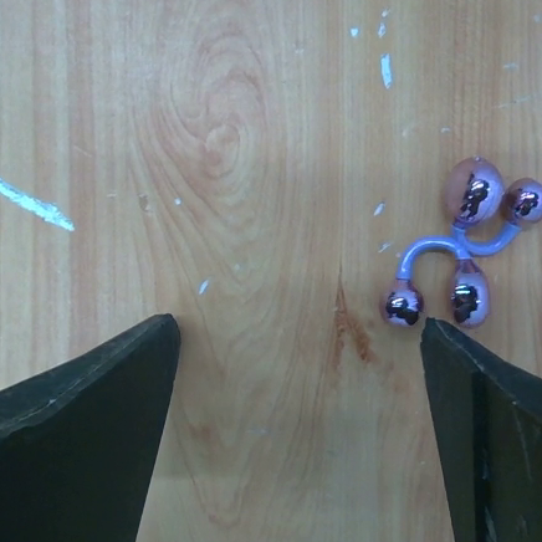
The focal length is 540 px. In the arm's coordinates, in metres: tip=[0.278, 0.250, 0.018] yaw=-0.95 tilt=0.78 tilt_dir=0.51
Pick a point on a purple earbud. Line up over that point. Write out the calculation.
Purple earbud: at (477, 197)
Spot straight below the gripper: (298, 329)
Gap right in the picture ≈ 0.050 m
Gap up in the picture ≈ 0.037 m
Picture right, in the arm's axes = (cos(yaw), sin(yaw)) = (cos(-0.95), sin(-0.95)) = (0.582, -0.813)
Picture up, in the arm's axes = (-sin(yaw), cos(yaw)) = (0.813, 0.582)
Move = gap right * picture right + gap up * picture up = 0.050 * (0.582, -0.813) + 0.037 * (0.813, 0.582) = (0.059, -0.019) m
Goal = tip + move = (0.278, 0.250) + (0.059, -0.019) = (0.337, 0.231) m
Distance to move = sqrt(0.059^2 + (-0.019)^2) = 0.062 m
Already lined up (within 0.02 m)? 0.062 >= 0.02, so no
